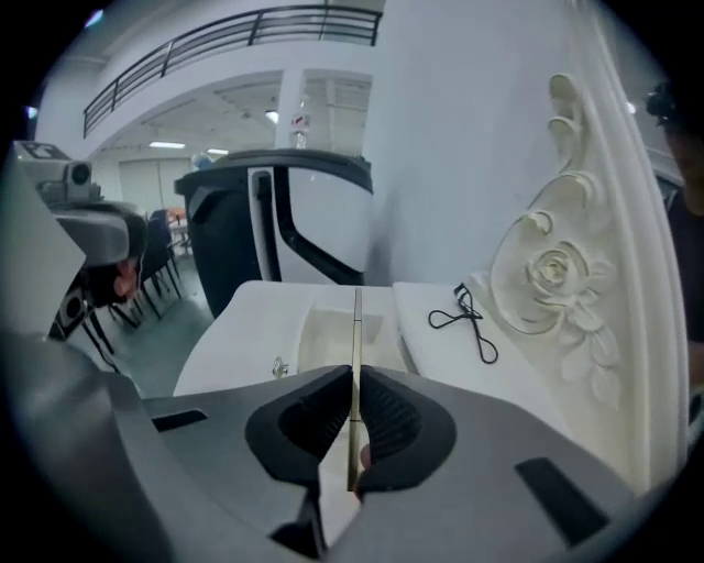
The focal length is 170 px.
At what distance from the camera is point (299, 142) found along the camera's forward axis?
46.7 cm

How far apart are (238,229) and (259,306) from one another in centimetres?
29.2

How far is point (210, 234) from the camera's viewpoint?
40.6cm

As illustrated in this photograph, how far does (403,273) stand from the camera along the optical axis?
0.566m

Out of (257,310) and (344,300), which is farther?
(344,300)

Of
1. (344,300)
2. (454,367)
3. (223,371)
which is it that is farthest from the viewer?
(344,300)

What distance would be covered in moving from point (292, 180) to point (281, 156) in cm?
8.0

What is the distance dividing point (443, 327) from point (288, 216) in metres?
0.451

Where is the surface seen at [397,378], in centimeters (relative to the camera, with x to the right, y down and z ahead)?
(2.4, 5.5, 8.8)

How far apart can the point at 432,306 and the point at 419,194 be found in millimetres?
394

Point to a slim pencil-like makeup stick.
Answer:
[354,324]

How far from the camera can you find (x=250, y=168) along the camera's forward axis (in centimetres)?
34.1

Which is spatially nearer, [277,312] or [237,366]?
[237,366]

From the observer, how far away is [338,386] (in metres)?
0.089

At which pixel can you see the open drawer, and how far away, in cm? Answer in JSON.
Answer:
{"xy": [320, 342], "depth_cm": 21.3}

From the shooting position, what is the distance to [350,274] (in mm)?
593

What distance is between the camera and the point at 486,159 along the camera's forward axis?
19.3 cm

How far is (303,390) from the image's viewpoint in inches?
2.72

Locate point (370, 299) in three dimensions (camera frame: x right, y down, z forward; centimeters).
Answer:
(3.0, 3.2, 34.9)
